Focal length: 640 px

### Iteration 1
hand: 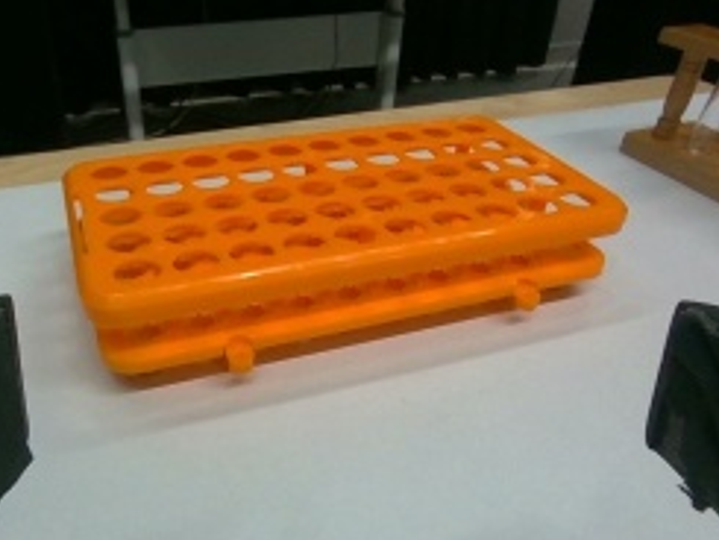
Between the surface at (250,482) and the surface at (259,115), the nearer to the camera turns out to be the surface at (250,482).
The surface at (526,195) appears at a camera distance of 31 centimetres.

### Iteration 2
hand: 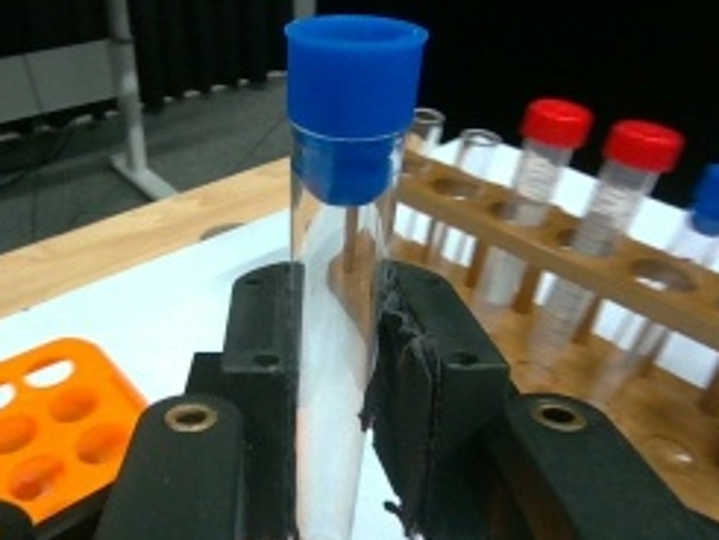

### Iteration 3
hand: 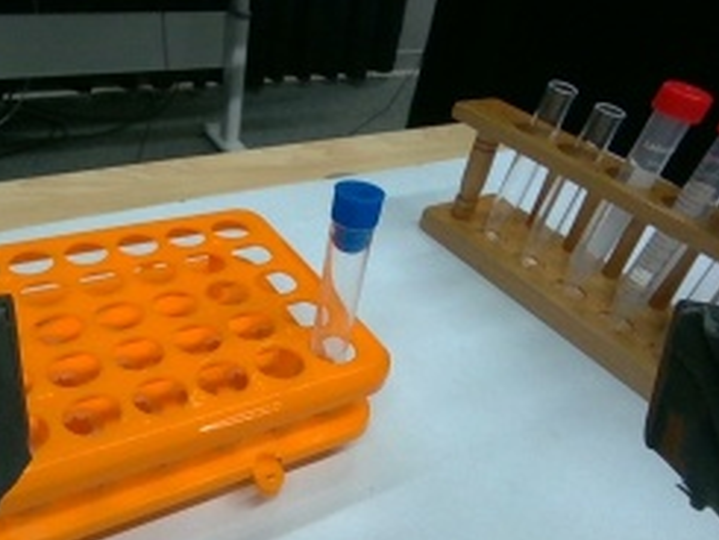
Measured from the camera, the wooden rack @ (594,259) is 36 centimetres away.
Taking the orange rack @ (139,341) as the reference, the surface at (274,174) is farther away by 28 centimetres.
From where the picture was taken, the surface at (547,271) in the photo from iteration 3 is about 38 centimetres away.
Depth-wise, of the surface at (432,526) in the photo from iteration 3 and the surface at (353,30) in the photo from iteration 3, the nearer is the surface at (432,526) in the photo from iteration 3.

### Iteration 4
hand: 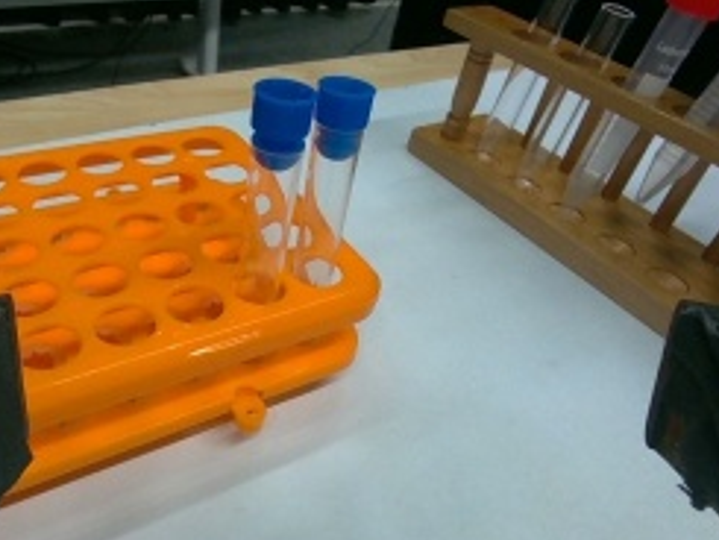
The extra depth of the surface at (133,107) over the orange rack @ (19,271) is 24 centimetres.
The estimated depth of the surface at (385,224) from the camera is 34 centimetres.
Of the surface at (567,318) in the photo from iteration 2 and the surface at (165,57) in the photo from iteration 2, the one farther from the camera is the surface at (165,57) in the photo from iteration 2.
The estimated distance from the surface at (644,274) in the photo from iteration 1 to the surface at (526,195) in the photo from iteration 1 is 9 centimetres.

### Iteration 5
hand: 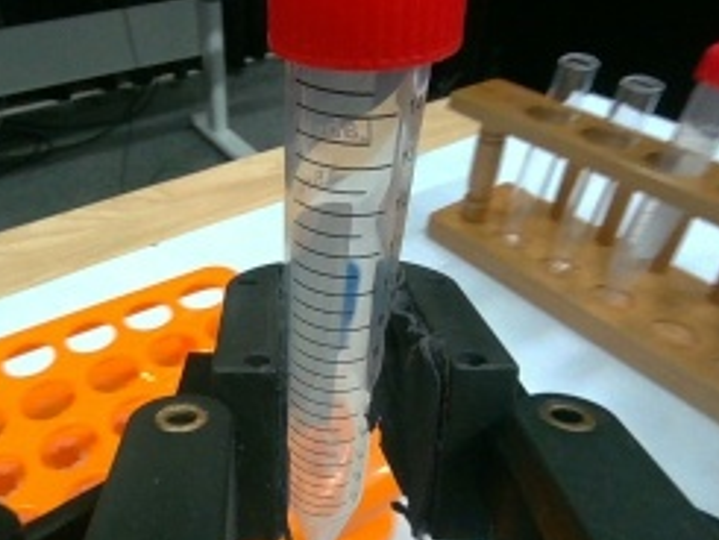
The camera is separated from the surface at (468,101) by 32 centimetres.
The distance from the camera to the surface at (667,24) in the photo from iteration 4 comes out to 29 centimetres.

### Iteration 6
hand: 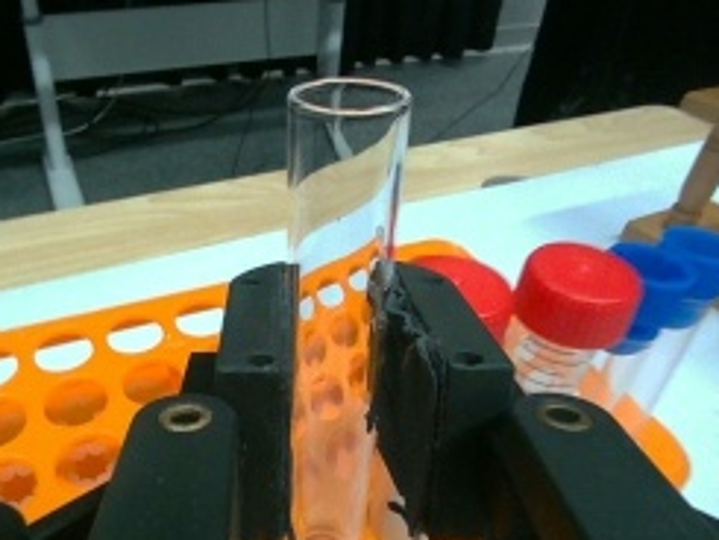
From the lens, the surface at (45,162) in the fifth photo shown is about 168 centimetres away.
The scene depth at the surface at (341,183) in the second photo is 7 centimetres.
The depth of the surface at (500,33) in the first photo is 258 centimetres.
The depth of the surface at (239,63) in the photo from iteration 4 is 202 centimetres.
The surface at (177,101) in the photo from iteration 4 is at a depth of 44 centimetres.
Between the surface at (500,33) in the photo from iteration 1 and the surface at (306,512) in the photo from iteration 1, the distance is 262 centimetres.
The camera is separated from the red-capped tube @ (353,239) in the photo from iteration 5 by 7 centimetres.
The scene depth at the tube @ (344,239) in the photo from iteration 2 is 7 centimetres.
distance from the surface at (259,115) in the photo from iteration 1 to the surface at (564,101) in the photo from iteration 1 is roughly 164 centimetres
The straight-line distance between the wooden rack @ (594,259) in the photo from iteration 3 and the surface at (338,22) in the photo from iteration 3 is 230 centimetres.
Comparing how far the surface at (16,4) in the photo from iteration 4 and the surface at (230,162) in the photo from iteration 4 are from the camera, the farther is the surface at (16,4) in the photo from iteration 4.
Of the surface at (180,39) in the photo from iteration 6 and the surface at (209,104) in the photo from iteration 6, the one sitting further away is the surface at (209,104) in the photo from iteration 6.
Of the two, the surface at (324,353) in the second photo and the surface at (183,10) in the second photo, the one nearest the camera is the surface at (324,353) in the second photo.
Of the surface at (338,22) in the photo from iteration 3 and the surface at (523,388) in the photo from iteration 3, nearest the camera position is the surface at (523,388) in the photo from iteration 3.
